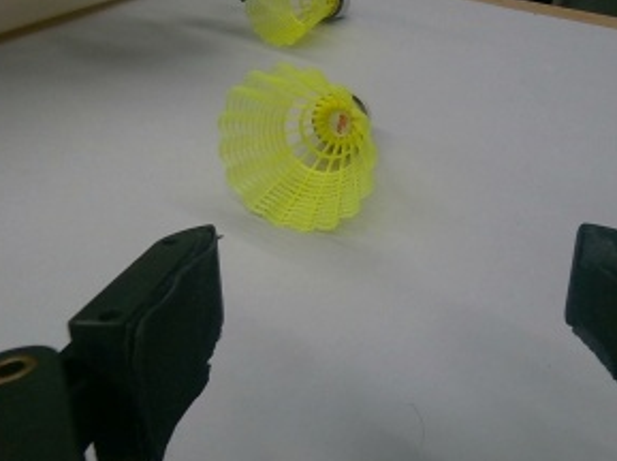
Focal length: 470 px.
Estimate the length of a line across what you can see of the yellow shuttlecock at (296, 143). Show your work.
True size ≈ 6.4 cm
Edge pixels: (296, 69), (296, 229)
Size in pixels = 229 − 69 = 160 px
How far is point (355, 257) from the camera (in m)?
0.181
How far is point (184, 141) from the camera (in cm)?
23.7
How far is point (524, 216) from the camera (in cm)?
20.1
